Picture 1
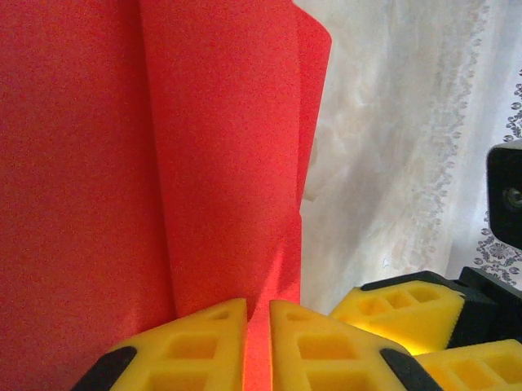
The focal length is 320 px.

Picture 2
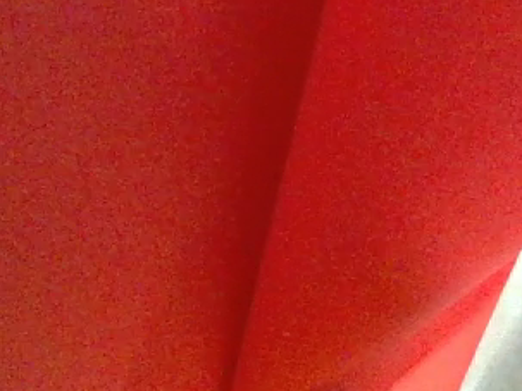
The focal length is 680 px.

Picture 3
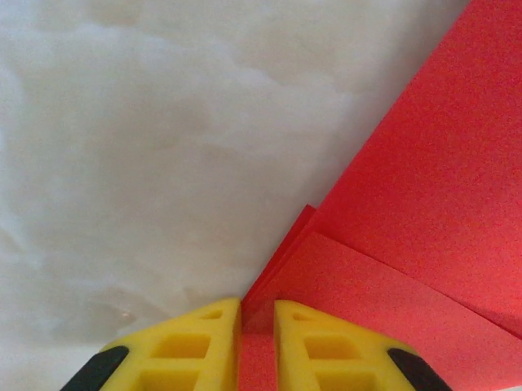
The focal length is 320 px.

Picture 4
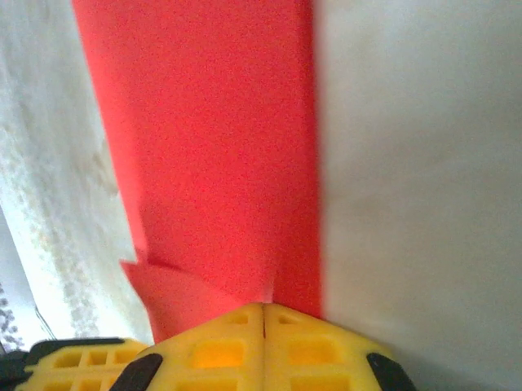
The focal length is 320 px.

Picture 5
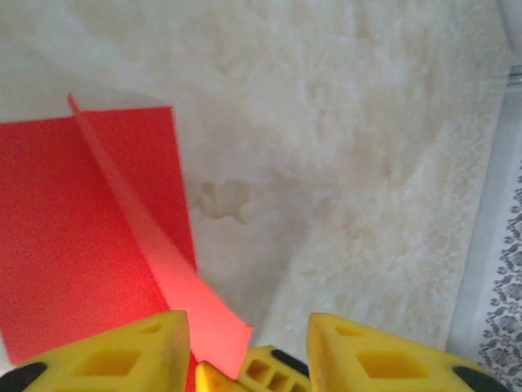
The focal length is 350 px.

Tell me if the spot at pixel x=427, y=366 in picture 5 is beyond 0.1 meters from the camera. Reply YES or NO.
NO.
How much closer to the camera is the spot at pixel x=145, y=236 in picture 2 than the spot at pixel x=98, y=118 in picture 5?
0.087 meters.
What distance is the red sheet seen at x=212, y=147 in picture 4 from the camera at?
0.088 meters.
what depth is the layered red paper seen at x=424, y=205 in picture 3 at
0.082 meters.
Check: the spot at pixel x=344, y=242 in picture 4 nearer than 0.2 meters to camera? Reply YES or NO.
YES.
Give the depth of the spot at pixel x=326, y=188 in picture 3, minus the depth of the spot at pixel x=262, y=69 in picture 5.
-0.136 meters.
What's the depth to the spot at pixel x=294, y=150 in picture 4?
0.070 meters.
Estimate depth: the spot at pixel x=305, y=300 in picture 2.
0.084 meters.
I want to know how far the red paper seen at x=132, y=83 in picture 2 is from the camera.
0.062 meters.
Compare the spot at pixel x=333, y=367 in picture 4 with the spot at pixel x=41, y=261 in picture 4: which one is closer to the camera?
The spot at pixel x=333, y=367 in picture 4.
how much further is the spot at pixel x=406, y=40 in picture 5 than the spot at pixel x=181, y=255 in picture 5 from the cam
0.164 meters.
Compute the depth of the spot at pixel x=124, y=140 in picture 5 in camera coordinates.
0.166 meters.
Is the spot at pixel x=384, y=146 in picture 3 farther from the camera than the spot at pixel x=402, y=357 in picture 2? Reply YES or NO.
NO.
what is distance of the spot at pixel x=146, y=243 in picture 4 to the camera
0.140 meters.
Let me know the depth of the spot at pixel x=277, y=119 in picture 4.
0.071 meters.
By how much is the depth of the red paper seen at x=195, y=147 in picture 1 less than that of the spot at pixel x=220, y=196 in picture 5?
0.143 meters.
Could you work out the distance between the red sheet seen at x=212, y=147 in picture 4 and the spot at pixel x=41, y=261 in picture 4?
0.409 meters.
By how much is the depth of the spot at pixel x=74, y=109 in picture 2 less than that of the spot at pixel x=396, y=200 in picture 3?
0.021 meters.
